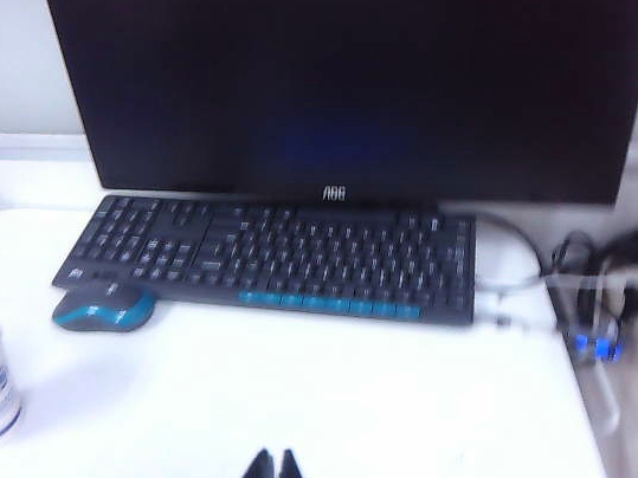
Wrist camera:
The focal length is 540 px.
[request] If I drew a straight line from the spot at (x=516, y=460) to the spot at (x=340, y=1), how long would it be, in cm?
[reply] 38.7 cm.
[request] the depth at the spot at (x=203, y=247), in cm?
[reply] 58.9 cm.
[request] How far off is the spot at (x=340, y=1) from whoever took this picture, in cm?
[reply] 45.8 cm.
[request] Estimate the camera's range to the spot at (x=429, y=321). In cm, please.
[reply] 50.0 cm.
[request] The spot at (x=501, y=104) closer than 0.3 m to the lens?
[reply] No.
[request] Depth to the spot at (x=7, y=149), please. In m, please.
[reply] 0.741 m.
